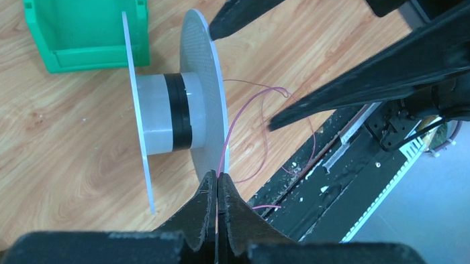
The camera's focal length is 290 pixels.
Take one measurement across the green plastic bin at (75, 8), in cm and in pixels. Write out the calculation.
True size ~ 12.2 cm
Edges: (29, 27), (147, 17)
Apparent size = sqrt((147 - 29)**2 + (27 - 17)**2) = 118 px
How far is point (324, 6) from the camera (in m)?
0.475
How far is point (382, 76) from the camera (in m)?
0.105
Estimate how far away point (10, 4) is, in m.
0.360
